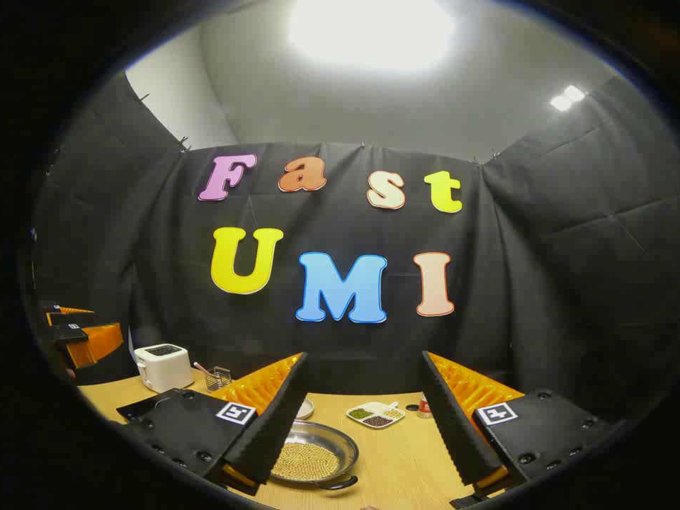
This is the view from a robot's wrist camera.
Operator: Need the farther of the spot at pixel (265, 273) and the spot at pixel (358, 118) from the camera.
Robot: The spot at pixel (358, 118).
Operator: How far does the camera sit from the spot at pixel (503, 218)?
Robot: 87.3 cm.
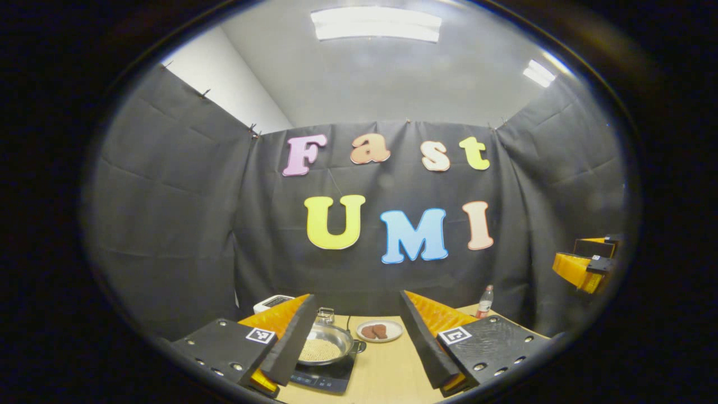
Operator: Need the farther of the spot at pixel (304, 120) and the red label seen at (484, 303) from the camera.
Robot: The spot at pixel (304, 120).
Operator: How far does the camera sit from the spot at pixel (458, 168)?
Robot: 100.2 cm.
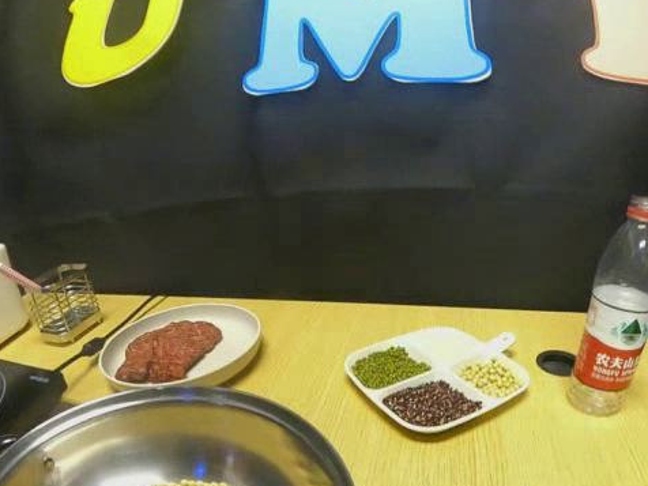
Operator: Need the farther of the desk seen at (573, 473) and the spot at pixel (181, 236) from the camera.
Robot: The spot at pixel (181, 236).
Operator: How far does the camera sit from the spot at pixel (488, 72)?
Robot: 54.0 cm.
